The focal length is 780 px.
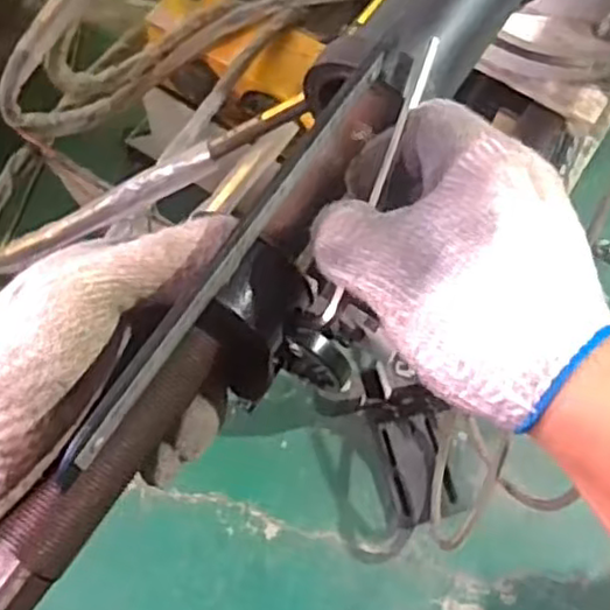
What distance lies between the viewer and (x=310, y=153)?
32.2 centimetres

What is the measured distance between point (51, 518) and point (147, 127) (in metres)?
1.49

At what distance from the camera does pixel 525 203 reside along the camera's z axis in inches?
11.18

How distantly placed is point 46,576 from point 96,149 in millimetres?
1535

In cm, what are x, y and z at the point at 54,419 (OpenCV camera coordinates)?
(-9.2, 4.1, 28.8)

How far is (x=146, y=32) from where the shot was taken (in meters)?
1.33

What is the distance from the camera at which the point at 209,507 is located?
151.1cm

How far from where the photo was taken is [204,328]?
325 mm

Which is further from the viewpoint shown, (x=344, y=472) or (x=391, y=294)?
(x=344, y=472)

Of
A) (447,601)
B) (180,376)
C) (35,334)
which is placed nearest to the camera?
(35,334)

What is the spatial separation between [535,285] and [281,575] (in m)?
1.29

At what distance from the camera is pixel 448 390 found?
0.29 meters

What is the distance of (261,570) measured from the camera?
145.9 centimetres

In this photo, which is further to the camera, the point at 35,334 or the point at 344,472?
the point at 344,472

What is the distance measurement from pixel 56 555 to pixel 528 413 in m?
0.18

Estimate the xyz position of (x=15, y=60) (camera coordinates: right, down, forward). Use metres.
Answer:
(-0.371, -0.314, 0.984)

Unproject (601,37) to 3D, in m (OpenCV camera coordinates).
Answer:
(0.422, -0.382, 1.097)

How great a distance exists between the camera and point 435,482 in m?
1.52

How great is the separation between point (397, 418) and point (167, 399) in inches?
48.78

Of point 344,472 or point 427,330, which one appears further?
point 344,472

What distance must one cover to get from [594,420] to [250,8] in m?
1.17

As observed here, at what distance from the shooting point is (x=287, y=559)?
1474 mm

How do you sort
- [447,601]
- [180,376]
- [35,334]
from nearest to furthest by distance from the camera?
[35,334]
[180,376]
[447,601]
